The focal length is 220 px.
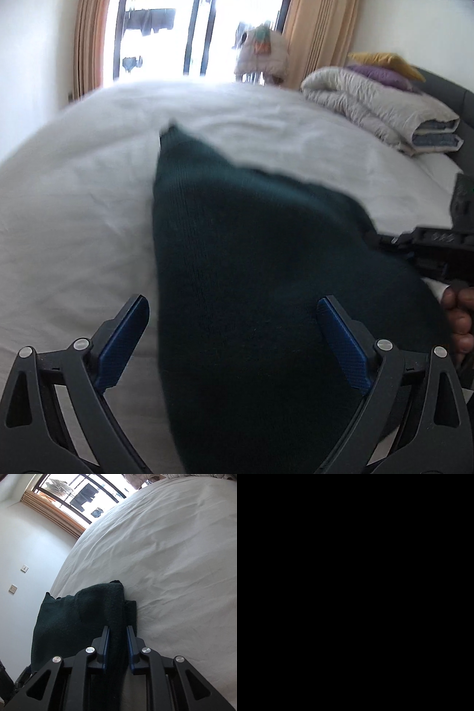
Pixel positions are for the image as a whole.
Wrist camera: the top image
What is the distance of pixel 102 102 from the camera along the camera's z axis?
44.0 cm

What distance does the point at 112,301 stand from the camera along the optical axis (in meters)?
0.133

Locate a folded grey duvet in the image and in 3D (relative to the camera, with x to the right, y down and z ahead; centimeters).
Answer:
(381, 106), at (72.6, -64.5, 80.1)

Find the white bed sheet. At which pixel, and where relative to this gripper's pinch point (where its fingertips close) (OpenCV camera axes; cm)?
(57,226), offset (-16.7, -4.1, 3.0)

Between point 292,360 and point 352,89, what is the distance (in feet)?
4.447

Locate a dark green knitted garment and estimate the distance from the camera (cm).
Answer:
(257, 263), 14.2 cm

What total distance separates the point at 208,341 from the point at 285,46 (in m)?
2.349

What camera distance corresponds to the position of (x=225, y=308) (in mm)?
121

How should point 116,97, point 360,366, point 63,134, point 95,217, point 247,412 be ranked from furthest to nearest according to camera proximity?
point 116,97, point 63,134, point 95,217, point 247,412, point 360,366

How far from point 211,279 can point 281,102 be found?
854mm

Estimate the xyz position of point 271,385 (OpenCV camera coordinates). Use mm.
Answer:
(18, 78, 98)

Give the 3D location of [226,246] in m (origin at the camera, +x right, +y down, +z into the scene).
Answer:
(-0.007, 0.006, 0.145)

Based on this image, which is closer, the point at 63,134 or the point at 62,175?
the point at 62,175

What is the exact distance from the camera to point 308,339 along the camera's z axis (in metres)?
0.113

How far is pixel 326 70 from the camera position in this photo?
1.035 meters

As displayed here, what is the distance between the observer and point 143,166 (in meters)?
0.247

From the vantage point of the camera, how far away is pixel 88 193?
7.77 inches

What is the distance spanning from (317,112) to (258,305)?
918 mm

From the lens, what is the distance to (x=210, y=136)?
1.162ft

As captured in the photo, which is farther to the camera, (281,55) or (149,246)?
(281,55)
